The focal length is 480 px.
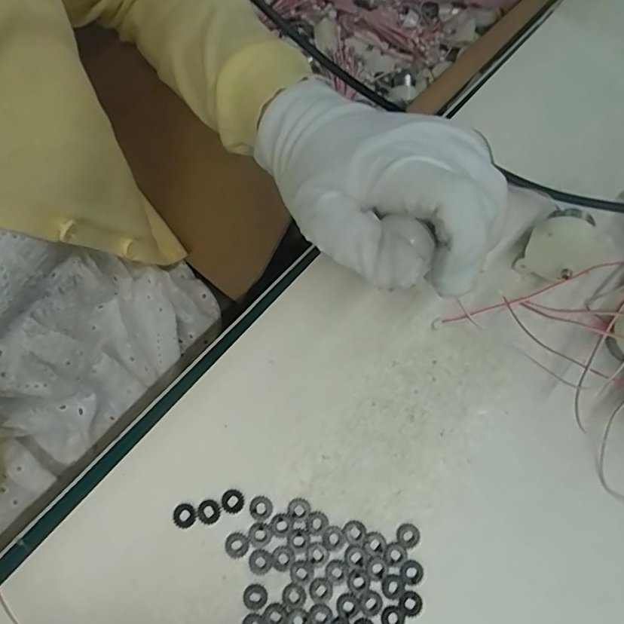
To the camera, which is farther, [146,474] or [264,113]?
[264,113]

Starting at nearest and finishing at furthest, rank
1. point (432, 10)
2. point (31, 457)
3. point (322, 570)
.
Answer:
point (322, 570), point (31, 457), point (432, 10)

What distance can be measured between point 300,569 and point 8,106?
0.24 m

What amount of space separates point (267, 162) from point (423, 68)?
30.5 centimetres

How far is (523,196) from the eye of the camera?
10.29 inches

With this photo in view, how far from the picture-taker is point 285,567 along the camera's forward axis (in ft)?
0.71

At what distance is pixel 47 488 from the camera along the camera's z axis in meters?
0.33

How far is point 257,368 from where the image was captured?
0.784 feet

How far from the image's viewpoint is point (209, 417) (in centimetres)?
23.2

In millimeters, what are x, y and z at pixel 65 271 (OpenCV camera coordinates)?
(-149, -24, 290)

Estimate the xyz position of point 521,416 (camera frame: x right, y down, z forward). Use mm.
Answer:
(104, 52, 237)

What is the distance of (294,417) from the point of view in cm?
23.2

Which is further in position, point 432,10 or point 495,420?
point 432,10

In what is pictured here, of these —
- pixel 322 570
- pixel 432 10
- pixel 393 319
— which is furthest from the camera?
pixel 432 10

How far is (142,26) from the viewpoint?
0.32 metres

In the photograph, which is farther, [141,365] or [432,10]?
[432,10]

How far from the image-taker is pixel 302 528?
0.724ft

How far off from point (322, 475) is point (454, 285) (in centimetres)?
10.7

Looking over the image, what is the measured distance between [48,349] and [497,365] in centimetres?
26.2

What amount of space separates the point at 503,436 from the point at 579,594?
0.249 ft

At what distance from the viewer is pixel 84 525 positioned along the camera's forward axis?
0.22 m

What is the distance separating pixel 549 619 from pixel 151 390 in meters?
0.29

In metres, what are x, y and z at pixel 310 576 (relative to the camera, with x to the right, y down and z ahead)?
(-0.001, 0.120, 0.217)
